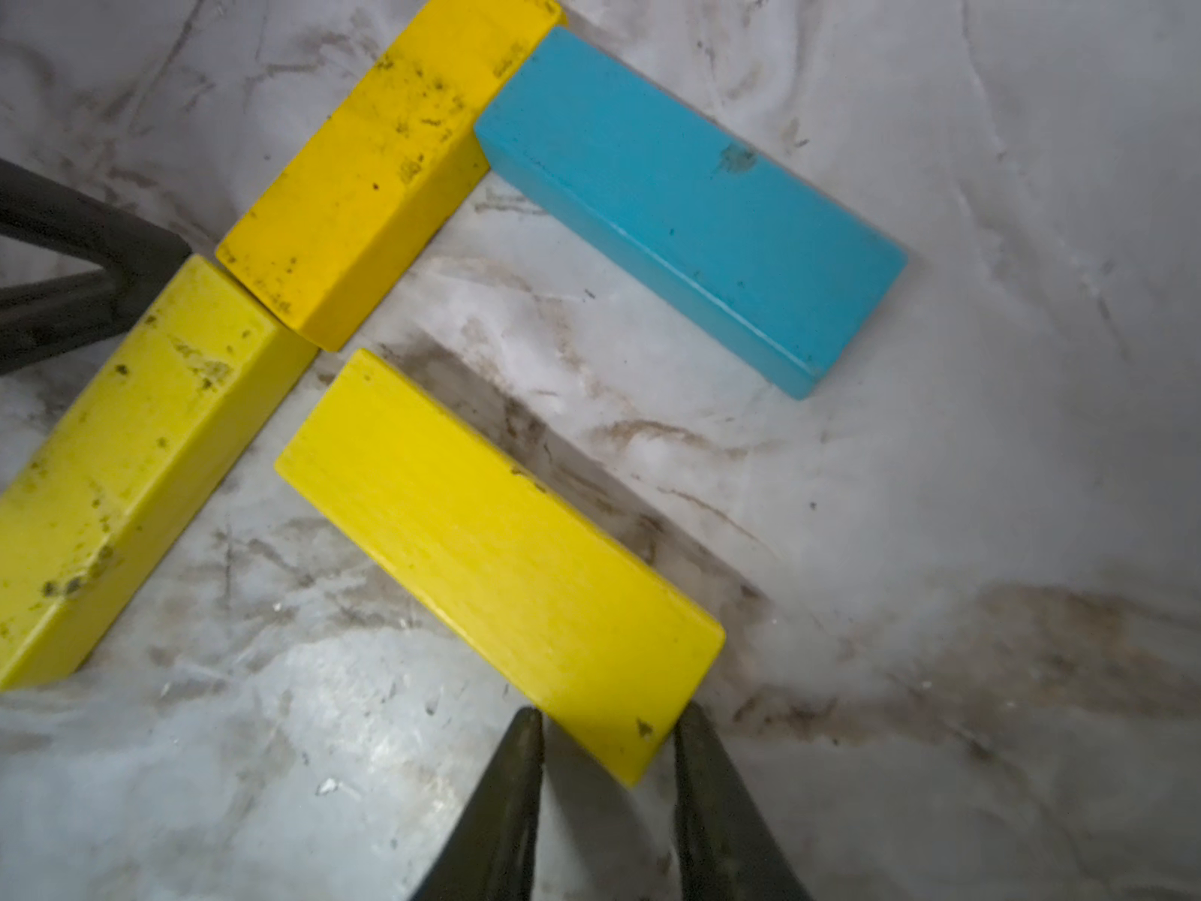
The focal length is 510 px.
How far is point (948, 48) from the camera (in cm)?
11.5
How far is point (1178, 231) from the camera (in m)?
0.102
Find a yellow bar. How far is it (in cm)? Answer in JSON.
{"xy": [337, 230], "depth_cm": 10.9}
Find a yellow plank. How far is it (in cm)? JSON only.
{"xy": [46, 571], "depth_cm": 10.4}
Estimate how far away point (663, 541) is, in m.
0.104
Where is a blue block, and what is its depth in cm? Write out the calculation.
Pixel: (732, 239)
Opposite edges: (515, 74), (857, 330)
Apparent size = √((857 − 515)² + (330 − 74)²) = 427 px
Real size ≈ 8.8 cm
Depth = focal length × real size ÷ apparent size = 510 × 8.8 ÷ 427 = 10.5 cm
